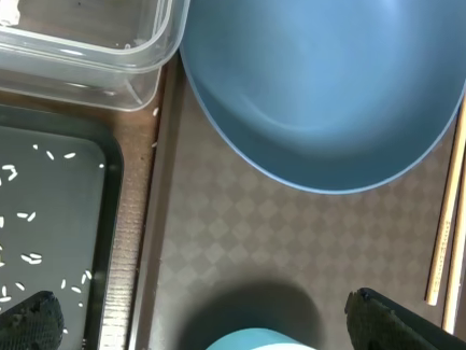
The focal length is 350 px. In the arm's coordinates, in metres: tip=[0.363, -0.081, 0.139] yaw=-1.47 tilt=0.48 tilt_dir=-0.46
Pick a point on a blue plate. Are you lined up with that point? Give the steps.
Blue plate: at (326, 69)
Going straight down, the gripper lands at: (141, 223)
Gap right in the image ≈ 0.137 m
Gap up in the image ≈ 0.113 m
Image right, in the arm's axes = (cos(yaw), sin(yaw)) = (cos(-1.47), sin(-1.47)) = (0.101, -0.995)
Image up, in the arm's axes = (-sin(yaw), cos(yaw)) = (0.995, 0.101)
Move = gap right * image right + gap up * image up = 0.137 * (0.101, -0.995) + 0.113 * (0.995, 0.101) = (0.126, -0.125) m
Goal = tip + move = (0.363, -0.081) + (0.126, -0.125) = (0.489, -0.206) m
Distance to move = sqrt(0.126^2 + (-0.125)^2) = 0.177 m
Lined up (within 0.02 m)? 0.177 >= 0.02, so no
